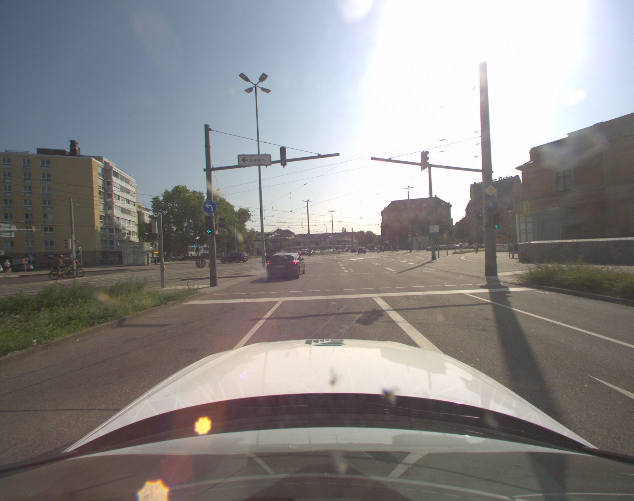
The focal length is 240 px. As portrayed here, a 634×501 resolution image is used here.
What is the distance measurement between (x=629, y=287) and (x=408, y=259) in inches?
847

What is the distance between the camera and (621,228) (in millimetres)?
23395

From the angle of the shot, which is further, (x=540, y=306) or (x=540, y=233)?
(x=540, y=233)

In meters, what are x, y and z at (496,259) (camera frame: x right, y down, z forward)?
(14.99, 0.89, 20.32)

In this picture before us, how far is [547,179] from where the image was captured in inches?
1127

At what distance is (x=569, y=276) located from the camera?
7.93 meters

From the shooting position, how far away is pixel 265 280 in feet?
40.9

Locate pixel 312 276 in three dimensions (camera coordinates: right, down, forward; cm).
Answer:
(-53, 161, 1439)

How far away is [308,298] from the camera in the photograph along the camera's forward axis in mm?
7628

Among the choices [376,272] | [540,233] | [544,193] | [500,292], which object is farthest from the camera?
[544,193]

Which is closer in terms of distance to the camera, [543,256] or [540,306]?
[540,306]

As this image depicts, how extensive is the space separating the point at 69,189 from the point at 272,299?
67.2 metres

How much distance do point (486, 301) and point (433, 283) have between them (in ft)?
11.9

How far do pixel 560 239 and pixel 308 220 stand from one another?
156ft

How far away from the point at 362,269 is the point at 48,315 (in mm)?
15720

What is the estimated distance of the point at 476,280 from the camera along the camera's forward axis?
35.7 feet

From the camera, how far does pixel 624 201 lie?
23156 mm

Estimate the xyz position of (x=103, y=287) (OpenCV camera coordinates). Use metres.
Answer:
(-6.45, 1.13, 7.00)

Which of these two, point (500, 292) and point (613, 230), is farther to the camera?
point (613, 230)

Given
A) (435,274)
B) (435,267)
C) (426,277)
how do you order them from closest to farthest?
(426,277)
(435,274)
(435,267)

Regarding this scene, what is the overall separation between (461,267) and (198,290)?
16391 mm

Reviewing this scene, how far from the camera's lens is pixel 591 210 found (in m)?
25.6

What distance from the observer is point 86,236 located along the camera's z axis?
4980cm
